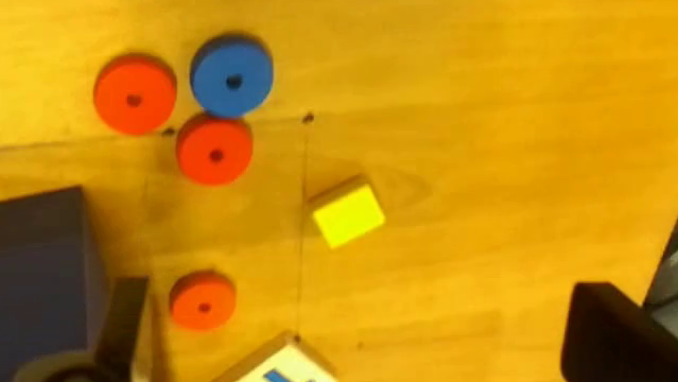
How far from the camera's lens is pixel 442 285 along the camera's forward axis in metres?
0.474

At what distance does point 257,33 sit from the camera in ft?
1.141

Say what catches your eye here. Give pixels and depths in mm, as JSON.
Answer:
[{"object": "yellow block", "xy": [347, 212], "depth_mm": 409}, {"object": "blue disc", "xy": [232, 77], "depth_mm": 353}]

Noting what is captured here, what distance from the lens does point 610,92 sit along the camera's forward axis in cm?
42.4

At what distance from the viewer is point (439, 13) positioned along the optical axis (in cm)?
37.0

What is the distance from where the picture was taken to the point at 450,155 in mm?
419

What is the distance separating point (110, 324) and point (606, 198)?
38.7cm

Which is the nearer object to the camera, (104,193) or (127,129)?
(127,129)

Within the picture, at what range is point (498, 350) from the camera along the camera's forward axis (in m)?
0.521

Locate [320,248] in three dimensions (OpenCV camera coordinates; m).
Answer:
(-0.011, 0.032, 0.432)

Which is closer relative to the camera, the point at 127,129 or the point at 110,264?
the point at 127,129

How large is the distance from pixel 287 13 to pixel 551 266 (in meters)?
0.240

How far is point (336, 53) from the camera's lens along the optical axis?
0.365 meters

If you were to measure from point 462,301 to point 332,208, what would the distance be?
12.6cm

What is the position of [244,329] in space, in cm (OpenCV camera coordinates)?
(-5.5, 8.1, 45.1)

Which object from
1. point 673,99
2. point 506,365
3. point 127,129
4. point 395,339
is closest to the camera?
point 127,129

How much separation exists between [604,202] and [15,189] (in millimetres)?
323

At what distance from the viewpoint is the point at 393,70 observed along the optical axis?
379 mm
